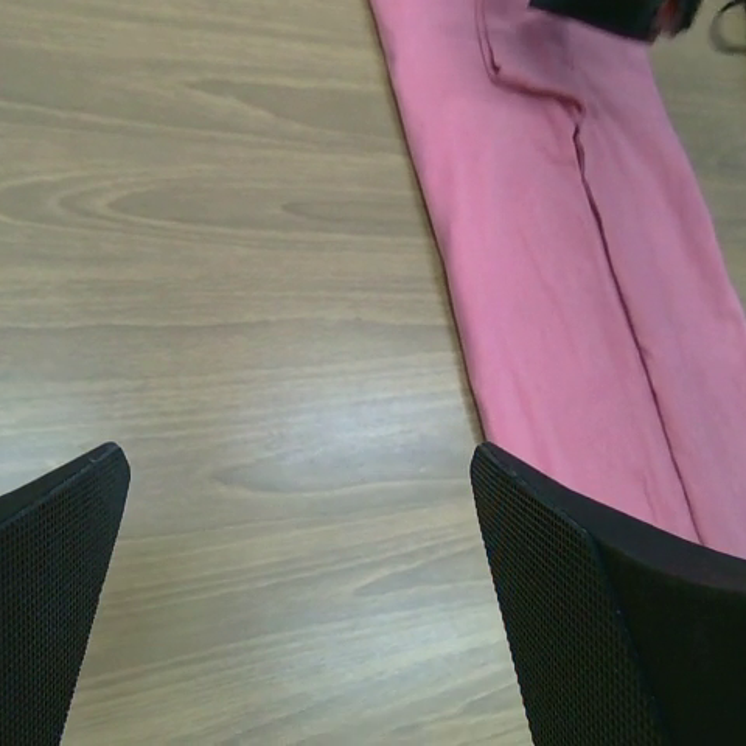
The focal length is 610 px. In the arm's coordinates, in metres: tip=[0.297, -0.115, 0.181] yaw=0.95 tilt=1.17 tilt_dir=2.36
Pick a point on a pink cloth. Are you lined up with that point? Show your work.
Pink cloth: at (616, 373)
Where the gripper would land if lowered vertically: (192, 503)
Offset right in the picture ≈ 0.275 m
Offset up in the picture ≈ 0.091 m
Picture right, in the arm's axes = (cos(yaw), sin(yaw)) = (cos(0.95), sin(0.95)) = (0.582, 0.813)
Picture up, in the arm's axes = (-sin(yaw), cos(yaw)) = (-0.813, 0.582)
Move = offset right × picture right + offset up × picture up = 0.275 × (0.582, 0.813) + 0.091 × (-0.813, 0.582) = (0.086, 0.277) m
Target = tip + move = (0.297, -0.115) + (0.086, 0.277) = (0.383, 0.162) m
Distance to move = √(0.086² + 0.277²) = 0.290 m
Lined up (within 0.02 m)? 0.290 ≥ 0.02, so no
